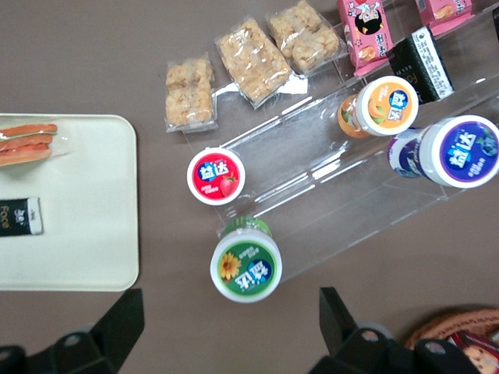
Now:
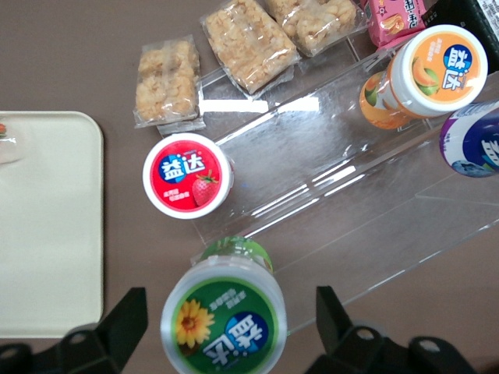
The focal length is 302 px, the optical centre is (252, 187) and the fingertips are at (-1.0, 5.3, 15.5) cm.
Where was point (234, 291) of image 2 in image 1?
[252, 248]
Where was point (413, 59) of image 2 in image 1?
[369, 99]
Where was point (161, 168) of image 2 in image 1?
[199, 171]
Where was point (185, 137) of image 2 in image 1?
[215, 151]
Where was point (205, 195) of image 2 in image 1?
[228, 190]
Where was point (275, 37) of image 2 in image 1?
[275, 60]
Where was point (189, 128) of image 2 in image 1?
[205, 129]
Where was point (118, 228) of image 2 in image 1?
[149, 208]
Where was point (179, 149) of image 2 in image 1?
[211, 159]
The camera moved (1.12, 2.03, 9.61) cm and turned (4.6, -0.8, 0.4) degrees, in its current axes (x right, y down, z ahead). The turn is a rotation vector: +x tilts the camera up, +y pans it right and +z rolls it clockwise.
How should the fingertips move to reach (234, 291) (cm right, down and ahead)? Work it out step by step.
In image 1: (252, 248)
Lens distortion: small
Without the rotation = (252, 248) rotated by (-4.6, 0.8, -0.4) degrees = (257, 274)
Parallax in x = 257 − 234 = 23 px
Pixels from centre = 257 − 252 = 5 px
Depth = (focal length × move right − pixels from centre × move ahead) / parallax = (302 × 1.12 − 5 × 9.61) / 23 = (338.24 − 48.05) / 23 = 290.19 / 23 = 12.6 cm
Right of the camera = (x − centre x) × depth / focal length = (234 − 252) × 12.6 / 302 = -0.8 cm
Down from the camera = (y − centre y) × depth / focal length = (291 − 187) × 12.6 / 302 = 4.3 cm
From the fingertips = (right, down, depth) − fingertips = (-0.8, 4.3, 12.6) − (-1.0, 5.3, 15.5) = (0.2, -1.0, -2.9) cm
Between the fingers? maybe
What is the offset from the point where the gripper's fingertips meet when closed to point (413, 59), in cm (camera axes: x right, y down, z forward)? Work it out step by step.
In image 1: (369, 99)
Lens distortion: small
Without the rotation = (369, 99) rotated by (-4.6, 0.8, -0.4) degrees = (371, 124)
Parallax in y = 124 − 59 = 65 px
Pixels from centre = 124 − 187 = -63 px
Depth = (focal length × move down − pixels from centre × move ahead) / parallax = (302 × 2.03 − (-63) × 9.61) / 65 = (613.06 − (-605.43)) / 65 = 1218.49 / 65 = 18.7 cm
Right of the camera ≈ 10.0 cm
Down from the camera ≈ -8.1 cm
From the fingertips = (right, down, depth) − fingertips = (10.0, -8.1, 18.7) − (-1.0, 5.3, 15.5) = (11.0, -13.4, 3.2) cm
Between the fingers? no
